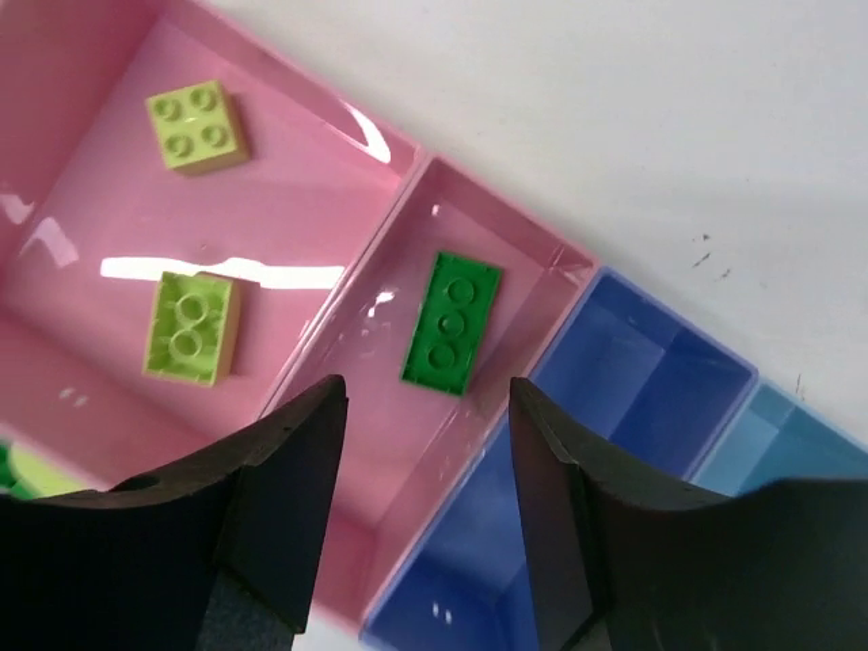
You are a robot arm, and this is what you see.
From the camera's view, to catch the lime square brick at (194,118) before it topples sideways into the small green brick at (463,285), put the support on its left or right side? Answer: right
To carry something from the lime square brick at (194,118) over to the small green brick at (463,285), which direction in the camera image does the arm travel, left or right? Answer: right
